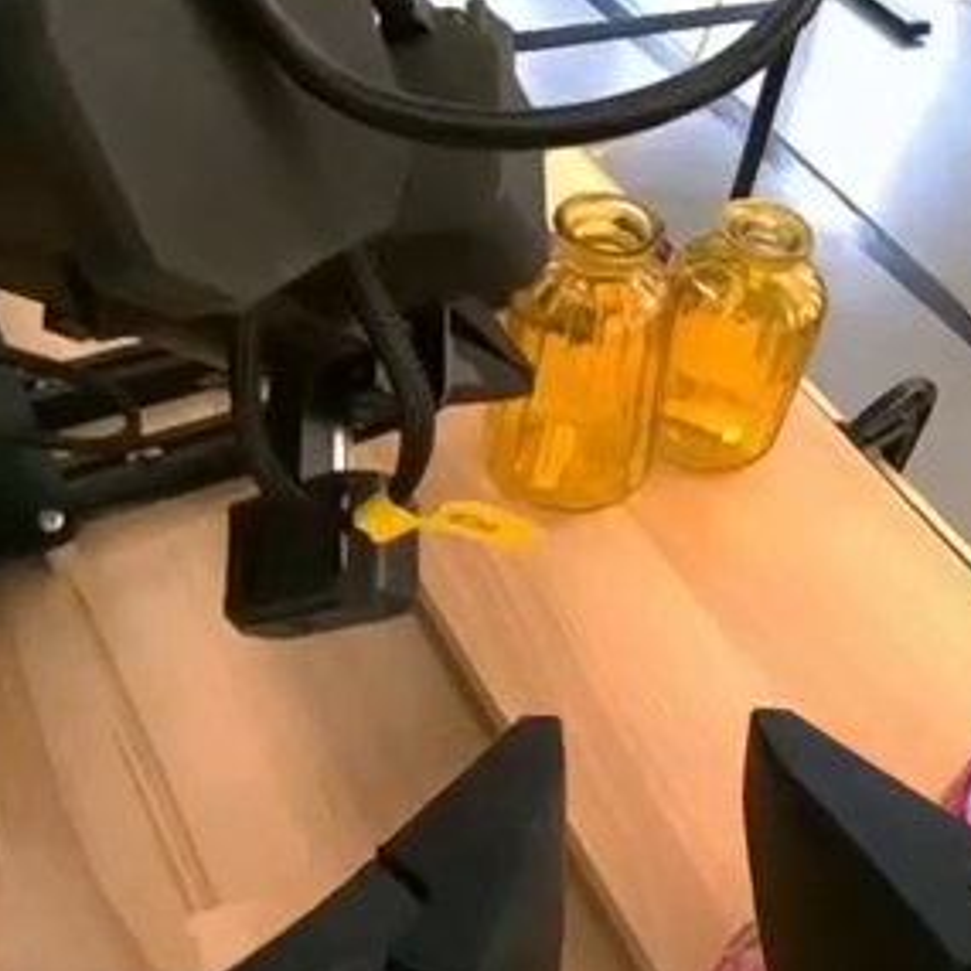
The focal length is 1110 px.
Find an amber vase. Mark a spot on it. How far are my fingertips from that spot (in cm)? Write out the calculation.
Where the fingertips would meet: at (660, 756), depth ≈ 10.9 cm
Amber vase: at (574, 430), depth ≈ 39.9 cm
Ahead = object depth - fingertip depth = 39.9 - 10.9 = 29.0 cm
Right of the fingertips ≈ -0.3 cm
Down from the fingertips ≈ -6.8 cm
Distance = √(ahead² + right² + down²) = √(29.0² + (-0.3)² + (-6.8)²) = 29.8 cm
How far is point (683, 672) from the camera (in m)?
0.383
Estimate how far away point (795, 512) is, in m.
0.438
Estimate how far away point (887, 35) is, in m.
2.704
